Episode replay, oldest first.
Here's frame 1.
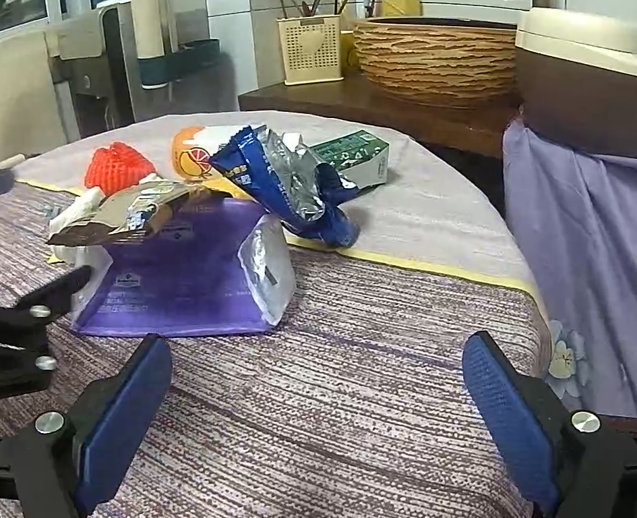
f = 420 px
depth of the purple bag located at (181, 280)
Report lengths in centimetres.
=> 28.6 cm.
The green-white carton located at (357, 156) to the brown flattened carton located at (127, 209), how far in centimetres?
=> 22.0 cm.
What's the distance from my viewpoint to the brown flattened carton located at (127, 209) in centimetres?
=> 23.6 cm.
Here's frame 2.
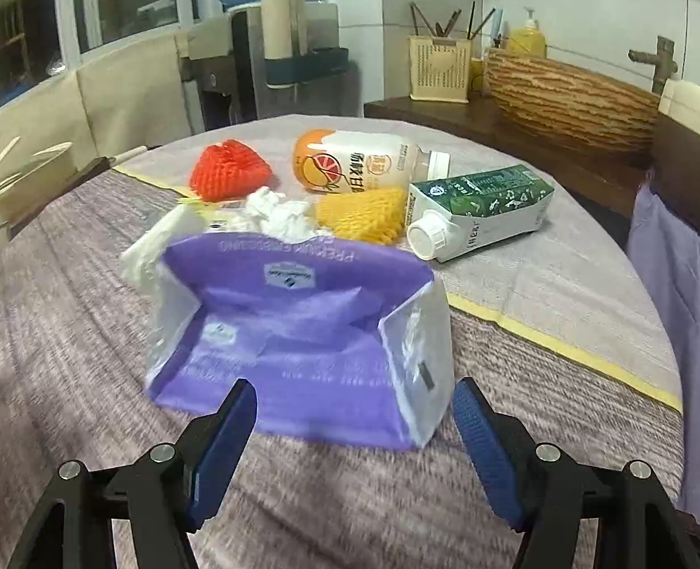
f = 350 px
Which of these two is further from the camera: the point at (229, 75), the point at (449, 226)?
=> The point at (229, 75).
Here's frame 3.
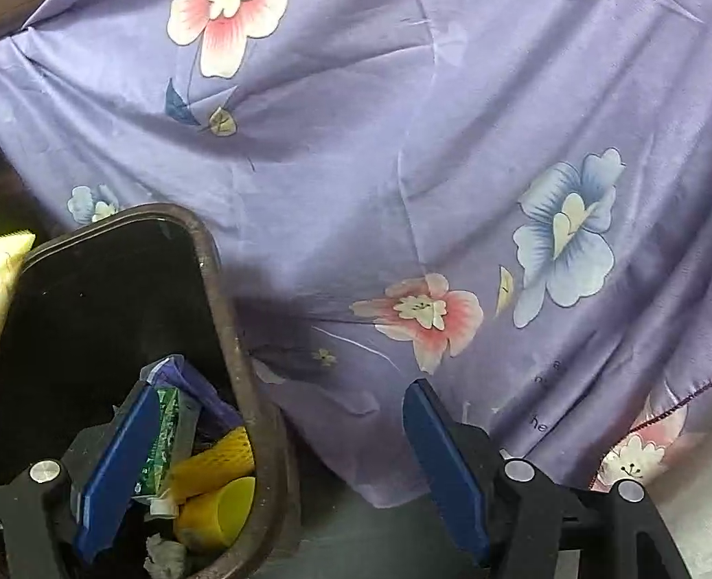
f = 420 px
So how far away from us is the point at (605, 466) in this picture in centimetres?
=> 24.9 cm.
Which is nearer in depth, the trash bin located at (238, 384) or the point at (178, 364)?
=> The trash bin located at (238, 384).
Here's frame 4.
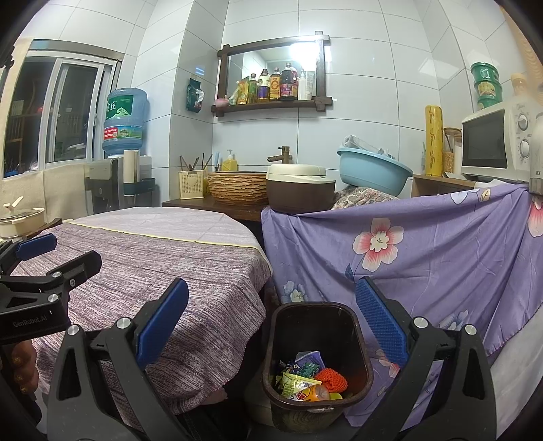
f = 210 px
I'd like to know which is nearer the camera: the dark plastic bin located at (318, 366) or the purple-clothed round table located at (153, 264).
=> The purple-clothed round table.
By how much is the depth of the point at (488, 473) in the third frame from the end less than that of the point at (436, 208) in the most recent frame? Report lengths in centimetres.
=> 30.1 cm.
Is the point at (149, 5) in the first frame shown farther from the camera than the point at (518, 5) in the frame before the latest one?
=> Yes.
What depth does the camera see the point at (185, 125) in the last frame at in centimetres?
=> 105.2 cm.
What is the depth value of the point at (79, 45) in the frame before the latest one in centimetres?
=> 34.4 cm.
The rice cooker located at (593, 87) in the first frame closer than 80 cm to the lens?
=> Yes.
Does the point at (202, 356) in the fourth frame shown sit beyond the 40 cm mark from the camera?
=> No.
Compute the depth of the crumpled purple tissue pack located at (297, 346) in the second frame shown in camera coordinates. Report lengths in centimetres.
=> 17.8 cm.
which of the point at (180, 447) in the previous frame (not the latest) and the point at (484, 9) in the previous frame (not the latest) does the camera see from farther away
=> The point at (180, 447) in the previous frame (not the latest).
